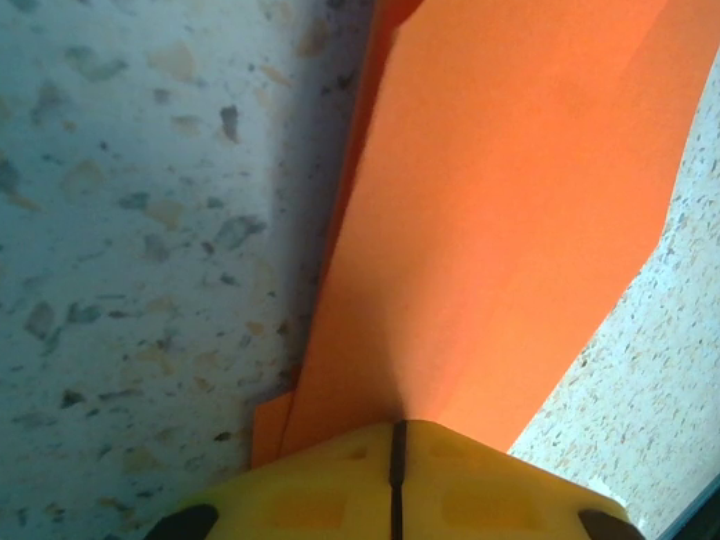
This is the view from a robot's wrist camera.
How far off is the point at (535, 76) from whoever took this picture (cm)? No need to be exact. 7 cm
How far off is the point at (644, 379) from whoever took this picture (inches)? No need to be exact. 6 in
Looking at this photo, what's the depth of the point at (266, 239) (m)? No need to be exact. 0.06 m
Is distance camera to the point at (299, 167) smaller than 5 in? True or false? true
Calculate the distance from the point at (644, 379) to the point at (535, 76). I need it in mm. 127 mm
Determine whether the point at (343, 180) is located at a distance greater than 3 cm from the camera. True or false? true
